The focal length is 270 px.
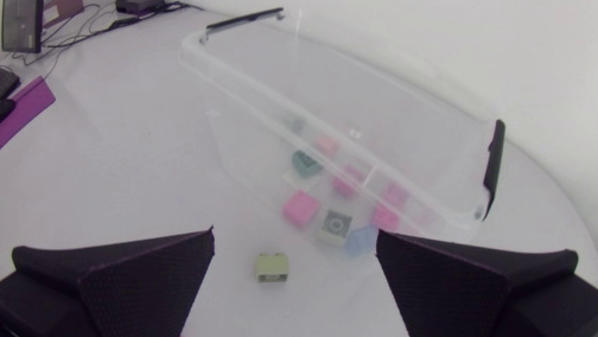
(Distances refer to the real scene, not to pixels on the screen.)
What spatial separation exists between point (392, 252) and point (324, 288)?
0.20 metres

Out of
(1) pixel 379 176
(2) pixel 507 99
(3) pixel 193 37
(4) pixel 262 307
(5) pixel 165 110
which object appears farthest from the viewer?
(2) pixel 507 99

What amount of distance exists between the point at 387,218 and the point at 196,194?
0.24 metres

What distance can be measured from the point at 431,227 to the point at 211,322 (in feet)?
0.72

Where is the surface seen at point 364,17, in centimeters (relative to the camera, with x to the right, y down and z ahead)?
(15.1, -34.7, 53.8)

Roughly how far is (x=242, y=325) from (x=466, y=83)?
612mm

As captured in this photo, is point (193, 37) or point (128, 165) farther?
point (128, 165)

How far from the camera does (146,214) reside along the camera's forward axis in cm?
29.0

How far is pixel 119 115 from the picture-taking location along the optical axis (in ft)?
1.29

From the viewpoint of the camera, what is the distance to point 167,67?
506 millimetres

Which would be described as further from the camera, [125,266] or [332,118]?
[332,118]

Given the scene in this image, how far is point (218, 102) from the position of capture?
9.58 inches

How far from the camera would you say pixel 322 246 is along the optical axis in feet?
0.92

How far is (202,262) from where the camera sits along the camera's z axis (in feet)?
0.29

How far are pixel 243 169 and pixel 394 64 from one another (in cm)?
20.7

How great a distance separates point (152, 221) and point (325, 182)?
0.729 feet

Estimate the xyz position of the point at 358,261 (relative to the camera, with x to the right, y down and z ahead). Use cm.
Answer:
(6.1, 9.4, 25.8)

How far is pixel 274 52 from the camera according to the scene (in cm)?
31.9

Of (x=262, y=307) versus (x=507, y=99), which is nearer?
(x=262, y=307)

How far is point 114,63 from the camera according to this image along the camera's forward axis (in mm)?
512

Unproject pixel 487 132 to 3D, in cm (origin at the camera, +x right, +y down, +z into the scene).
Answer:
(18.2, -3.5, 21.4)

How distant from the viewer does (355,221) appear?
0.20 meters

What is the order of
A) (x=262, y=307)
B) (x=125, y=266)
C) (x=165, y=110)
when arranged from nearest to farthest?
1. (x=125, y=266)
2. (x=262, y=307)
3. (x=165, y=110)
